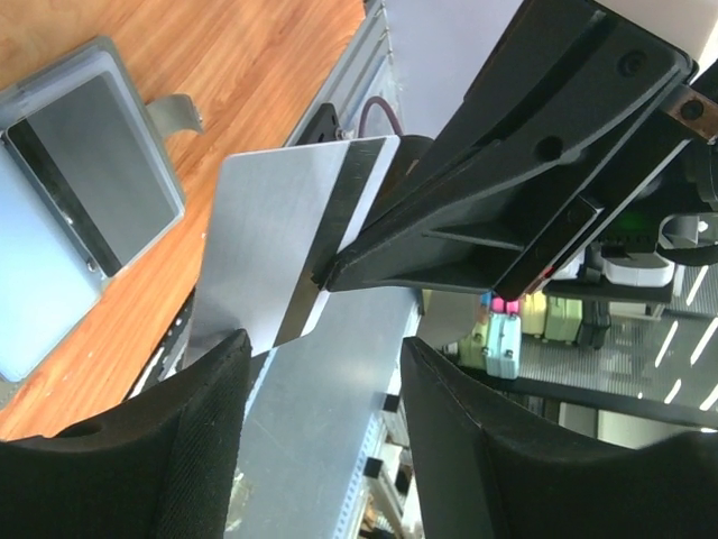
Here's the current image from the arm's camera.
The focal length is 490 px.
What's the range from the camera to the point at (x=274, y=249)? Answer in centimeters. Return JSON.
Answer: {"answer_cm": 12.7}
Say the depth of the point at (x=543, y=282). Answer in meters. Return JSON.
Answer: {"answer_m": 0.201}
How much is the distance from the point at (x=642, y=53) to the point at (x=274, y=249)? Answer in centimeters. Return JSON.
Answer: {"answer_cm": 12.4}
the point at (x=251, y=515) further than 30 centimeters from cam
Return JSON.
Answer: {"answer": true}
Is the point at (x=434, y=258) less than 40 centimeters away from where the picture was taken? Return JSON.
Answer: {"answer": true}
